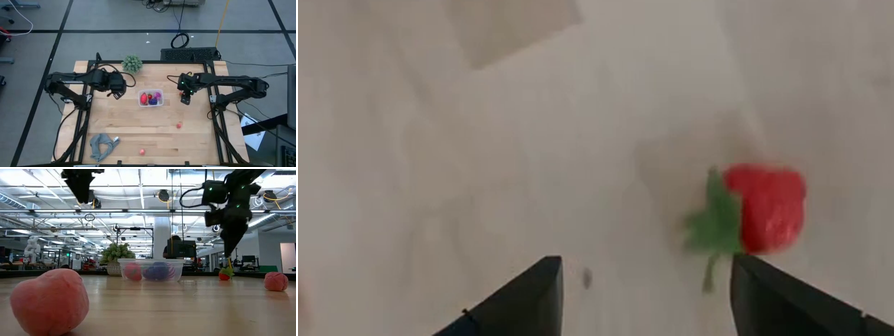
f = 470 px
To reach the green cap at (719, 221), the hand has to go right.
